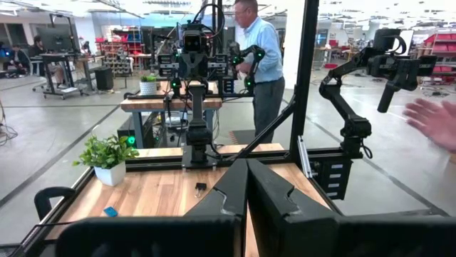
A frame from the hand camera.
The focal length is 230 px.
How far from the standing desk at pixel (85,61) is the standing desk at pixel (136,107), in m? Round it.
I'd say 3.94 metres.
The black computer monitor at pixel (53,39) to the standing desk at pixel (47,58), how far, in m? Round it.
0.40 metres
